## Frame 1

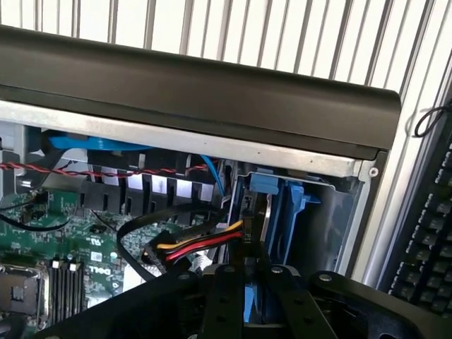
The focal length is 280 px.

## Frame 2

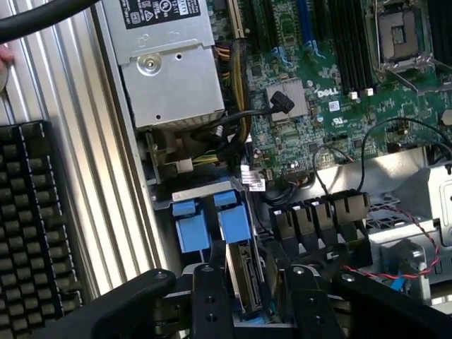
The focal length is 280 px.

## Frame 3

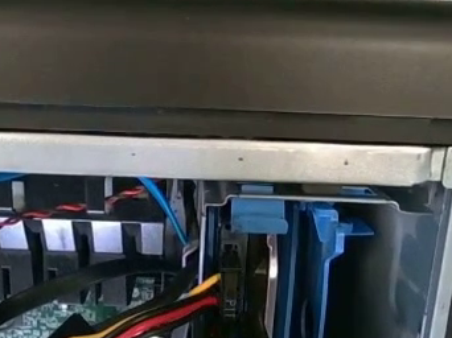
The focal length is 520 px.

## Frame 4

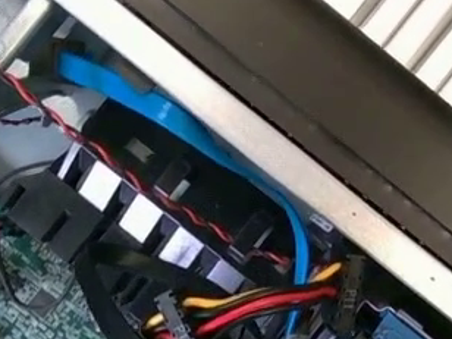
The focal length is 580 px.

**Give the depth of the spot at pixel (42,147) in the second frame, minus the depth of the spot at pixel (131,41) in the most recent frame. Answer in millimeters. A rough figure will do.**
159 mm.

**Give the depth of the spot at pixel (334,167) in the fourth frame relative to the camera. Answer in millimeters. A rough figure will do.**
Approx. 159 mm.

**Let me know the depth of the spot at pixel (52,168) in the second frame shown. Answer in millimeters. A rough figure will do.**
Approx. 332 mm.

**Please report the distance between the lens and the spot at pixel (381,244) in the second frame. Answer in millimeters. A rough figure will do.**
Approx. 285 mm.

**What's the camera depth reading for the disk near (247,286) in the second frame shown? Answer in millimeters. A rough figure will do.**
Approx. 224 mm.

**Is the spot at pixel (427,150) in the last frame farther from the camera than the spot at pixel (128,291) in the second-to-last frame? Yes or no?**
No.

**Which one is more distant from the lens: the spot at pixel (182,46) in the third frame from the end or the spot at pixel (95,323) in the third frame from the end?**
The spot at pixel (182,46) in the third frame from the end.

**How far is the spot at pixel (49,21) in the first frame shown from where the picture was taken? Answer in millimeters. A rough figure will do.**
Approx. 298 mm.

